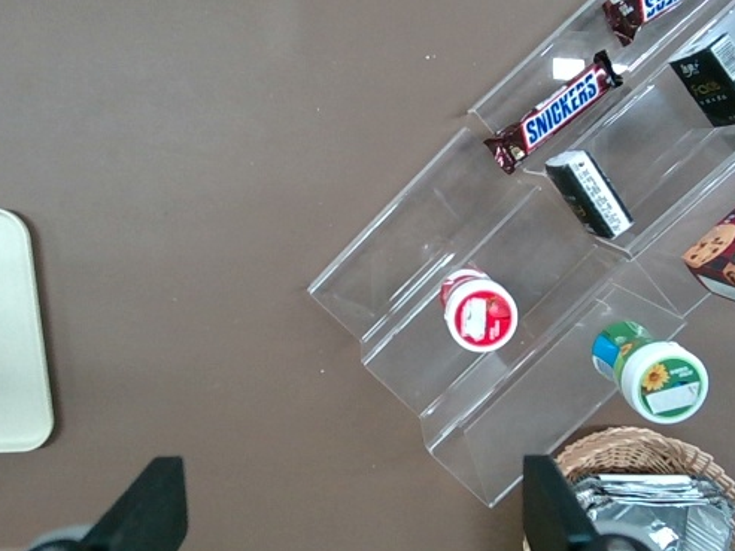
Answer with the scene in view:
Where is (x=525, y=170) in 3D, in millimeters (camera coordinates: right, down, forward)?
(156, -104, 574)

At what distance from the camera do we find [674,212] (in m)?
0.423

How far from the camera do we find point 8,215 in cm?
60.3

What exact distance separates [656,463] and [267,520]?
416 millimetres

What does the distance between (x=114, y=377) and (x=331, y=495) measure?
261 mm

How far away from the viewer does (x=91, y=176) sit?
0.603 m

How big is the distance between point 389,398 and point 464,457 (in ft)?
0.366

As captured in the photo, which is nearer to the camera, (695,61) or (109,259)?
(695,61)

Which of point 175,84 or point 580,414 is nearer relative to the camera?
point 580,414

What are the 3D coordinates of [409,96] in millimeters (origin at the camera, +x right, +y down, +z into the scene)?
(41, -178, 580)

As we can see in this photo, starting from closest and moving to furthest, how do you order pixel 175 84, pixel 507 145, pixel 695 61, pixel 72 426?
pixel 695 61 < pixel 507 145 < pixel 175 84 < pixel 72 426

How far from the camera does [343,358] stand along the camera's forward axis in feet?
2.056

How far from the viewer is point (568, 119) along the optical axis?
1.631ft

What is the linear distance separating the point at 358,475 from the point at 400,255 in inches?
9.64

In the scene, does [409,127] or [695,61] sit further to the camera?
[409,127]

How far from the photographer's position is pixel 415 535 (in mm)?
659

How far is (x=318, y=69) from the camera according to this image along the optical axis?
578mm

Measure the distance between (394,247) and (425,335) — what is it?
3.71 inches

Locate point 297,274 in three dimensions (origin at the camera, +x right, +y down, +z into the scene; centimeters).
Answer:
(-7.2, -0.1, 61.3)

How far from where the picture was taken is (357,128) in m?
0.587

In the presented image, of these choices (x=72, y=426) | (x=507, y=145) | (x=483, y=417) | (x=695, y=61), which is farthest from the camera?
(x=72, y=426)

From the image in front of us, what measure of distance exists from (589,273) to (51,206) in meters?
0.546

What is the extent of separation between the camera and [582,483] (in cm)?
59.4
